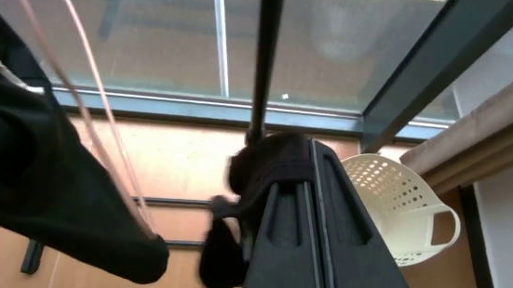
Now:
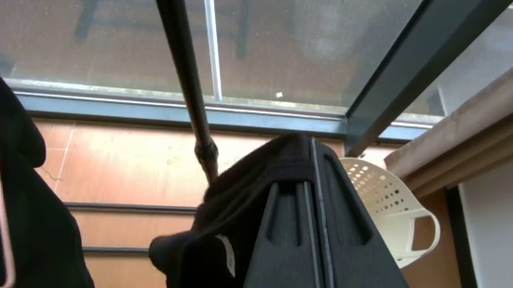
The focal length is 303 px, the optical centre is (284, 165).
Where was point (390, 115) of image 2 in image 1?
[407, 115]
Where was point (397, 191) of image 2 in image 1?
[415, 188]
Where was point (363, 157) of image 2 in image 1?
[381, 154]
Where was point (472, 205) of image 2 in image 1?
[487, 204]
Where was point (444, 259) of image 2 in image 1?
[457, 256]
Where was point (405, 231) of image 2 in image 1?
[424, 226]
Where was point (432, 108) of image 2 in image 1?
[447, 109]
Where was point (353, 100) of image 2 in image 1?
[370, 100]
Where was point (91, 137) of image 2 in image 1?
[114, 132]
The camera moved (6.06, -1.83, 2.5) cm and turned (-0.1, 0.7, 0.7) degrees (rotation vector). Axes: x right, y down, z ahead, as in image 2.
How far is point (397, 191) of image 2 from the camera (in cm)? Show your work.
Match in image 1: (415, 188)
Lens distortion: small
With the camera's turn undone = (415, 188) rotated by (0.1, -0.7, -0.7) degrees = (411, 186)
Shift in x = 411 - 397 = 14 px
Pixels from centre = 411 - 284 = 127 px
Depth = (focal length * move right - pixels from centre * move ahead) / shift = (303 * 6.06 - 127 * 2.5) / 14 = (1836.18 - 317.5) / 14 = 1518.68 / 14 = 108.5 cm
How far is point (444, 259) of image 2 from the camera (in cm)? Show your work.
Match in image 1: (457, 256)
Lens distortion: small
With the camera's turn undone = (457, 256) rotated by (0.1, -0.7, -0.7) degrees = (453, 253)
Shift in x = 453 - 444 = 9 px, too small to triangulate
Depth by eye ≈ 133.8 cm
